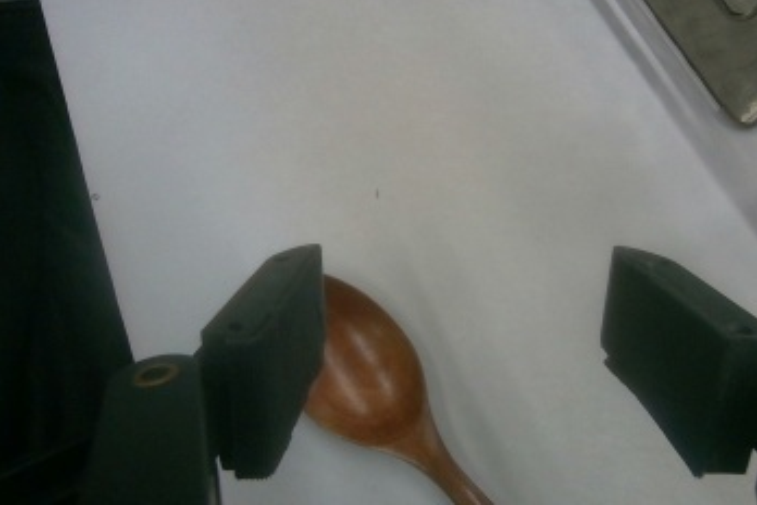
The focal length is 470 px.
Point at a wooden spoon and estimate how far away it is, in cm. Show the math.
Pixel: (368, 399)
Opposite edges: (330, 430), (423, 383)
Size in pixels = √((423 - 330)² + (430 - 383)²) = 104 px
True size ≈ 3.3 cm
Distance = focal length × true size / size in pixels = 470 × 3.3 / 104 = 14.9 cm
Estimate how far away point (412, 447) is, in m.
0.149
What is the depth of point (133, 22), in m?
0.207
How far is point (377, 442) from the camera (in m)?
0.149
